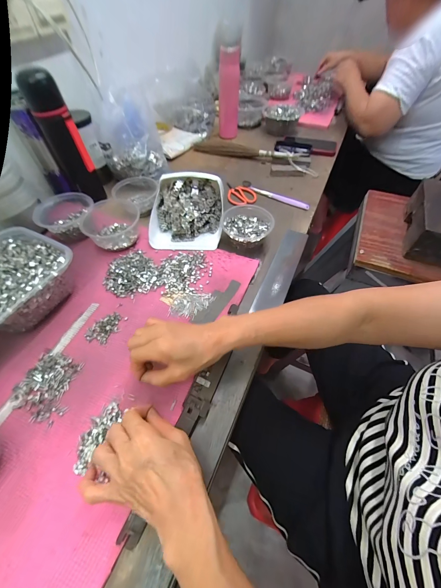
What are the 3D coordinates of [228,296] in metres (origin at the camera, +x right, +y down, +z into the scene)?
(0.014, 0.005, 0.426)

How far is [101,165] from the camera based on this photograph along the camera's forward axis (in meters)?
0.636

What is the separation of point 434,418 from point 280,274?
0.948 feet

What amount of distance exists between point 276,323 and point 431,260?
0.424 metres

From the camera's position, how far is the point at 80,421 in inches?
12.42

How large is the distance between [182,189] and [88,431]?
0.457 metres

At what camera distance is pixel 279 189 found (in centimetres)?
64.1

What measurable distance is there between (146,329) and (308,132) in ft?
2.760

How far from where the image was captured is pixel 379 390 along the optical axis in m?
0.468

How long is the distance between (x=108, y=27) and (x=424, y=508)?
1287 mm

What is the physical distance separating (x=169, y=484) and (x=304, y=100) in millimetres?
1367

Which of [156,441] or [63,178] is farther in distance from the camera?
[63,178]

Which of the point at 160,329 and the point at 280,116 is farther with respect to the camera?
the point at 280,116

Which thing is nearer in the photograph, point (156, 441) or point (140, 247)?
point (156, 441)

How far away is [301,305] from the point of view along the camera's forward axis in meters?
0.333

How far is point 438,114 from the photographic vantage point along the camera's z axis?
0.771 meters

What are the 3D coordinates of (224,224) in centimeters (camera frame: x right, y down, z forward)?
(0.8, -14.4, 50.0)

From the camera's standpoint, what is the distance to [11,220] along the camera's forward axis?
48.5 cm

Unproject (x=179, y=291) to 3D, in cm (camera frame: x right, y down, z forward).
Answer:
(-7.4, -0.5, 43.0)

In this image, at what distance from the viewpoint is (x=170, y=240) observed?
50.6cm

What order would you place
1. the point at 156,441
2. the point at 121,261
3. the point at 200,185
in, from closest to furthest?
the point at 156,441 < the point at 121,261 < the point at 200,185

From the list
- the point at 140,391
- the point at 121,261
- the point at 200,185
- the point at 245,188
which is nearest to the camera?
the point at 140,391

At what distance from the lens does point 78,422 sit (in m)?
0.315
